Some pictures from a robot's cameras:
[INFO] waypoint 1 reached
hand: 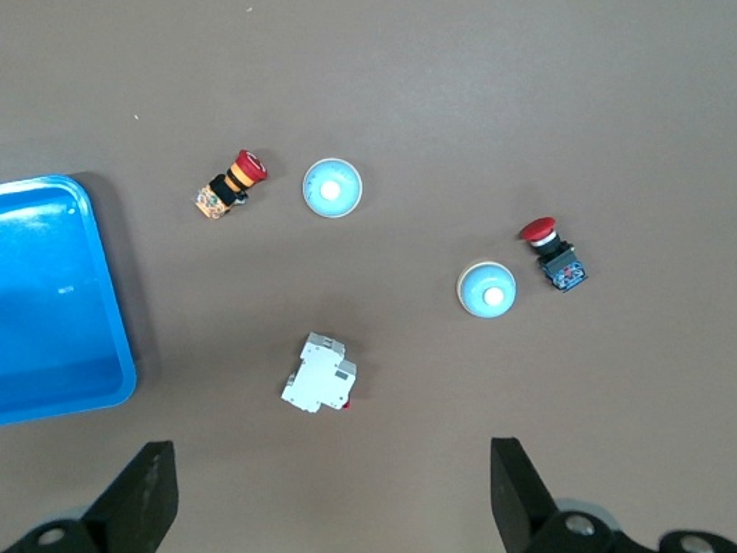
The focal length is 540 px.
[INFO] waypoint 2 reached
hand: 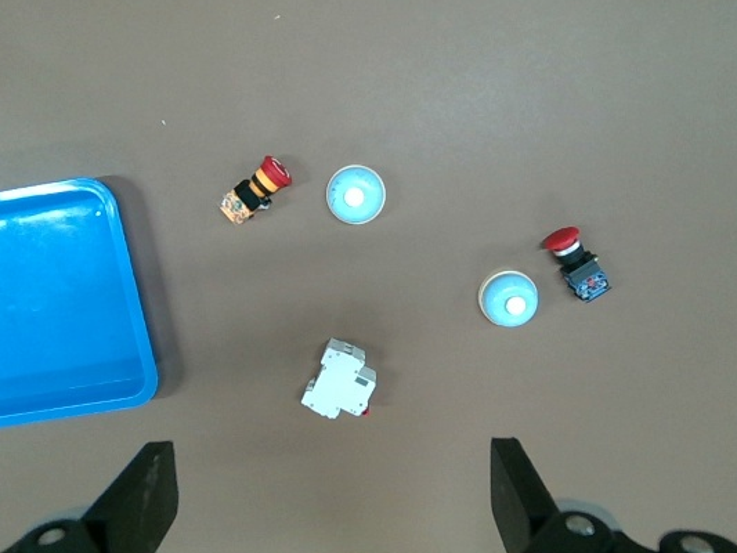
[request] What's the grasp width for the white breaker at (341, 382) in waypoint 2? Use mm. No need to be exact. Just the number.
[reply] 66
